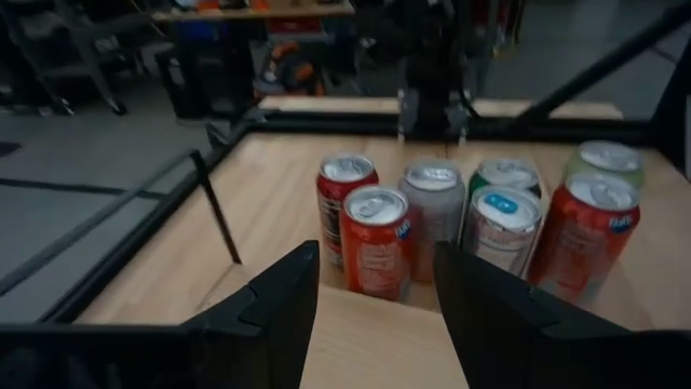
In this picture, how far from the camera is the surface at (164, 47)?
about 317.1 centimeters
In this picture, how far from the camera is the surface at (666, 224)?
about 43.1 centimeters
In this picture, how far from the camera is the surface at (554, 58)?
about 301.9 centimeters
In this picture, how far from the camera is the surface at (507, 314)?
about 6.6 centimeters
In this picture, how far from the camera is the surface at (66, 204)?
about 196.2 centimeters
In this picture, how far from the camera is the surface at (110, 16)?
about 314.0 centimeters
